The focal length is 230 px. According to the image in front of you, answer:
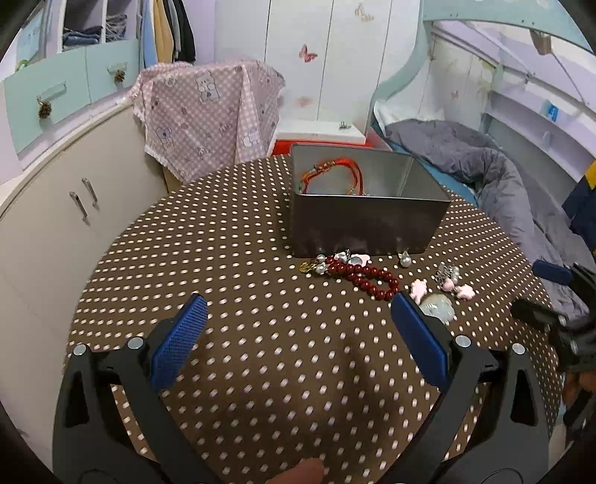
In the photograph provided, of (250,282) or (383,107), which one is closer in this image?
(250,282)

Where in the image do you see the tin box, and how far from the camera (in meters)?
[369, 220], 0.185 meters

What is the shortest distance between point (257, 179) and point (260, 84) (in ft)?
3.022

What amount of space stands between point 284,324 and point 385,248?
11.9 centimetres

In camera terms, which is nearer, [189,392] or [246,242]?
[189,392]

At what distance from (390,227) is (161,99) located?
0.964 m

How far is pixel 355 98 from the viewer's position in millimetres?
1401

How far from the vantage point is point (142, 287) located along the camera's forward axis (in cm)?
16.4

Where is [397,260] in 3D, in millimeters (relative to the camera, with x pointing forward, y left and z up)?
(209, -95, -30)

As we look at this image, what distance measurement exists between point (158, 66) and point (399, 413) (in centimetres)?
122.4

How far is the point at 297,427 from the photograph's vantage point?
0.336 feet

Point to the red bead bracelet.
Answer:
(367, 277)

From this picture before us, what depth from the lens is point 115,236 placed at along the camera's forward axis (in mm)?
624

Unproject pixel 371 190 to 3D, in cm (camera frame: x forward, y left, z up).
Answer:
(27.1, -8.9, 5.0)

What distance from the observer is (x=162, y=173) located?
958mm

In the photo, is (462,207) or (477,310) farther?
(462,207)

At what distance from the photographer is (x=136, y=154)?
2.347 feet

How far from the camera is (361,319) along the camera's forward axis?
16.3cm

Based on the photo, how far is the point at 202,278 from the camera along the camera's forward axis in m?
0.180
